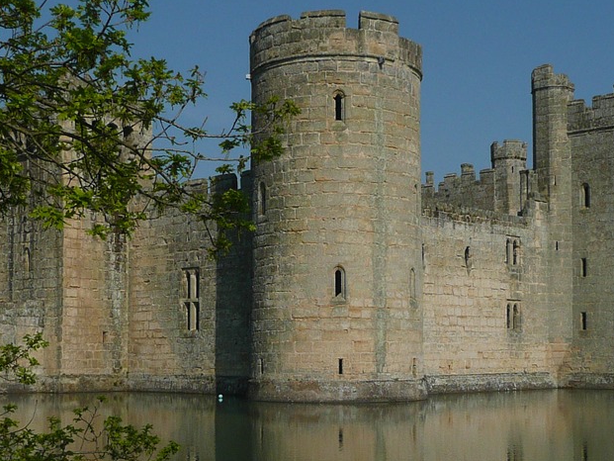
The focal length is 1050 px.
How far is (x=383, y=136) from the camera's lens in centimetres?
2575

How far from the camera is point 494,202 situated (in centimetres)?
3510

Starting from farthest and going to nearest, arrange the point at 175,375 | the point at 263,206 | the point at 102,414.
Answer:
the point at 175,375
the point at 263,206
the point at 102,414

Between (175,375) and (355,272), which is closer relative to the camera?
(355,272)

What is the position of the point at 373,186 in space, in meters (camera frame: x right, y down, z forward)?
(1.60, -1.05, 25.41)

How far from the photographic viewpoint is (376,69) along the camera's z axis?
25730mm

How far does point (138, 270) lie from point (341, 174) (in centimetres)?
1015

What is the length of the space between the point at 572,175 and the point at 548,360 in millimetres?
6249

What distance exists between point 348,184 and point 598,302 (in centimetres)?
1294

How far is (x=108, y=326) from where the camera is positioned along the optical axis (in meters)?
31.7

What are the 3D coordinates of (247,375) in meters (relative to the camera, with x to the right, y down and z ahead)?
(-1.65, 4.03, 28.86)

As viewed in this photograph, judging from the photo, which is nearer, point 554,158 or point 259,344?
point 259,344

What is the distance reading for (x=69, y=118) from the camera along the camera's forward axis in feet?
16.3

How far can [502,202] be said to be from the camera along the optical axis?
3484 cm

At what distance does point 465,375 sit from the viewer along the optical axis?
31.1m

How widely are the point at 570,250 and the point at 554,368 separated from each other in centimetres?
399

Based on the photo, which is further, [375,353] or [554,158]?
[554,158]

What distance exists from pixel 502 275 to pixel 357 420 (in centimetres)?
1371

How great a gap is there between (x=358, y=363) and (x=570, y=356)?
41.1 feet

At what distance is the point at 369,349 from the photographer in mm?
24886

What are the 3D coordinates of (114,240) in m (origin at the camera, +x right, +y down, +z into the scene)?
(-5.90, 0.33, 32.24)

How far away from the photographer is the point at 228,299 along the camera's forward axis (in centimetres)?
2985

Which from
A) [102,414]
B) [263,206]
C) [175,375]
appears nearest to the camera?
[102,414]
